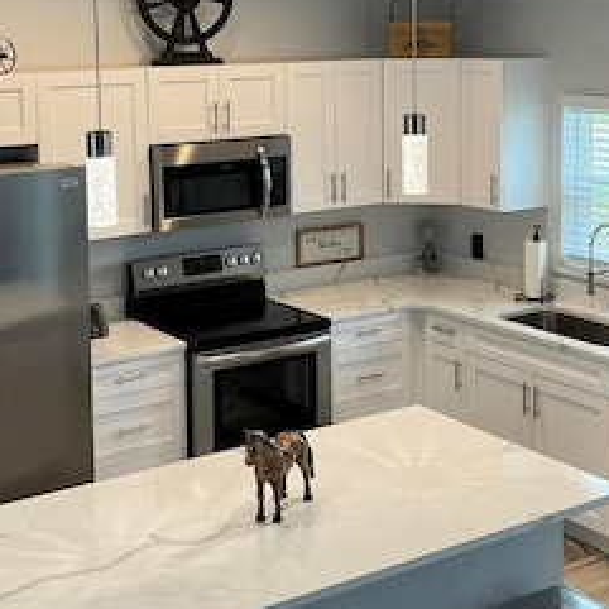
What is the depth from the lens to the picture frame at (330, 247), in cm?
639.5
